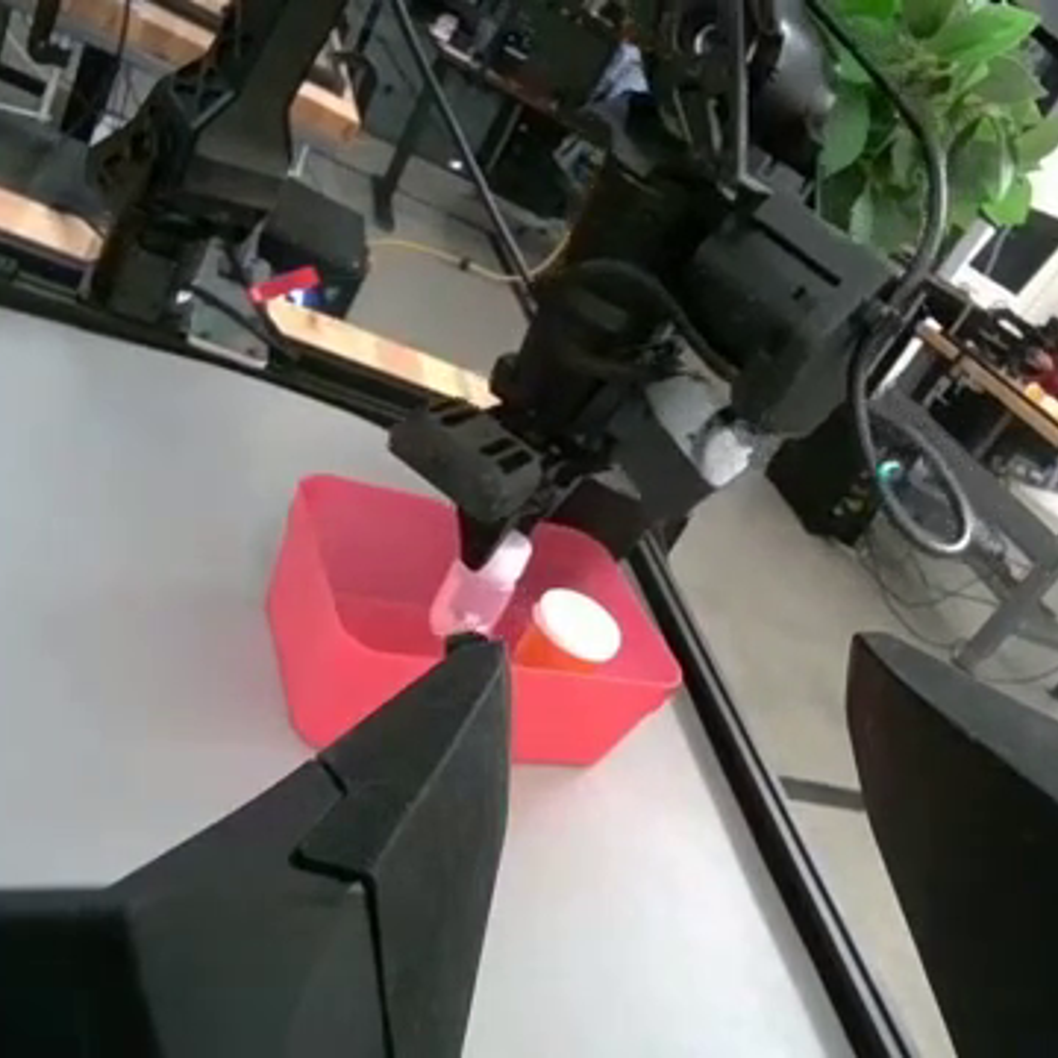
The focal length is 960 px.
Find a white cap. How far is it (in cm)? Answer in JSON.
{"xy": [574, 621], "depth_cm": 46.5}
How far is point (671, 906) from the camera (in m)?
0.432
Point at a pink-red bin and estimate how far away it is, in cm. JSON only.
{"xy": [371, 539], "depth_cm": 48.0}
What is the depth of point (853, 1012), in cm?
42.3
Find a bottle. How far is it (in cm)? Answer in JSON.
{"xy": [477, 589], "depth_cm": 43.8}
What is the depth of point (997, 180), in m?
0.462
